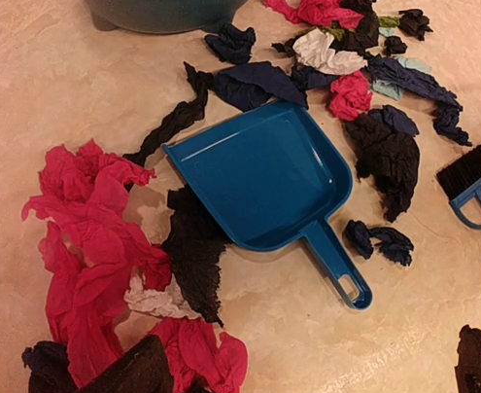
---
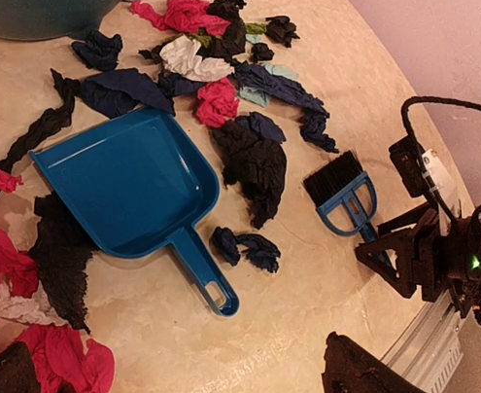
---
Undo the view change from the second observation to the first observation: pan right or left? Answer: right
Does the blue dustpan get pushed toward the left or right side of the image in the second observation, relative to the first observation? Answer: left
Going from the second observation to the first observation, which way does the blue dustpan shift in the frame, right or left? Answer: right
